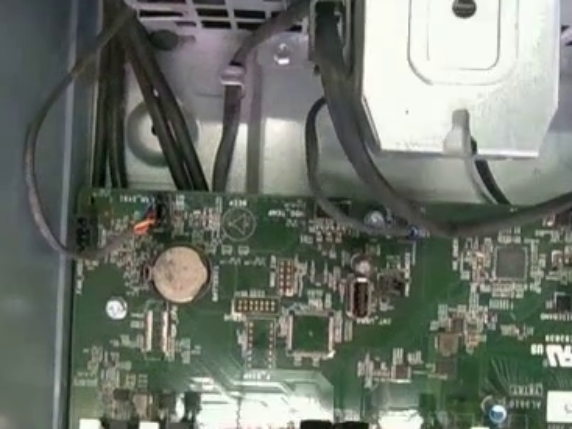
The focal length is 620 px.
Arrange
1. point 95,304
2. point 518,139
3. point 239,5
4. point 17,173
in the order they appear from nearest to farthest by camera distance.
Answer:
point 518,139, point 17,173, point 239,5, point 95,304

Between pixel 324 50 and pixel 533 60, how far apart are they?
0.05 metres

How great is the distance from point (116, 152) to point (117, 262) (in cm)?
4.4

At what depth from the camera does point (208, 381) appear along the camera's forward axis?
23.0cm

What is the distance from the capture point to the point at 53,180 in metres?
0.21

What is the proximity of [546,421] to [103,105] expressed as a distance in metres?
0.21

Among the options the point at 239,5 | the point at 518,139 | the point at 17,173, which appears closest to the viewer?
the point at 518,139

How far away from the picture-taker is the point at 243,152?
0.802 feet

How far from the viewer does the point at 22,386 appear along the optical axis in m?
0.19

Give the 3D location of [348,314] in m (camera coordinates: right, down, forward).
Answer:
(0.023, 0.037, 0.229)

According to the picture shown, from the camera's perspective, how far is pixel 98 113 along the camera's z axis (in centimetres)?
24.3

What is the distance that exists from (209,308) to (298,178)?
60 millimetres

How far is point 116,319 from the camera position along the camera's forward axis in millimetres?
229

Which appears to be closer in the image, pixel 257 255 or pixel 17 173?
pixel 17 173

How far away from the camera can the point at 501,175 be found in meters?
0.24

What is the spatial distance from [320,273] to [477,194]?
0.231 feet

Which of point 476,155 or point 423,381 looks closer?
point 476,155

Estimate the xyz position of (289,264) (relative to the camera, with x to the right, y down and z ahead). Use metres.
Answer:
(0.001, 0.018, 0.230)

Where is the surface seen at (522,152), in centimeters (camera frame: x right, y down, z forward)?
(5.7, -1.5, 14.9)

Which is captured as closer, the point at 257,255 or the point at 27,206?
the point at 27,206

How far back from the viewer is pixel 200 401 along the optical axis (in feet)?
0.75

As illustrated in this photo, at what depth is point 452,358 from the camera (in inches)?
9.06

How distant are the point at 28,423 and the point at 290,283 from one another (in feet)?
0.33
